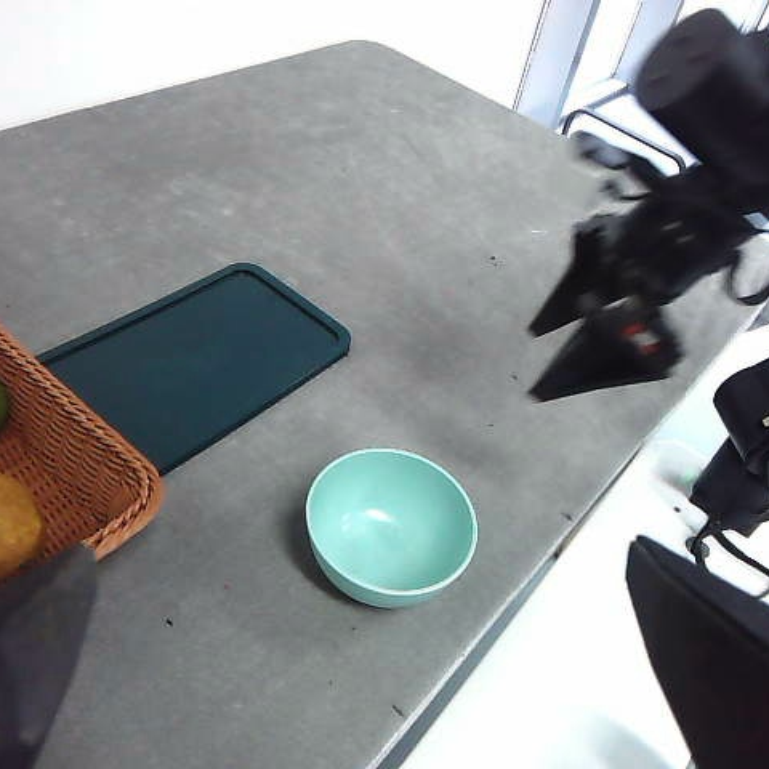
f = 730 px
Operator: Give the depth of the wicker basket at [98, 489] relative to the camera. Give it in millimetres. No need to be exact. Answer in JSON.
Robot: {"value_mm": 507}
Operator: In this wrist-cam shot, is the wicker basket on the left or the right side of the fingers? Answer in JSON.
Robot: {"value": "left"}
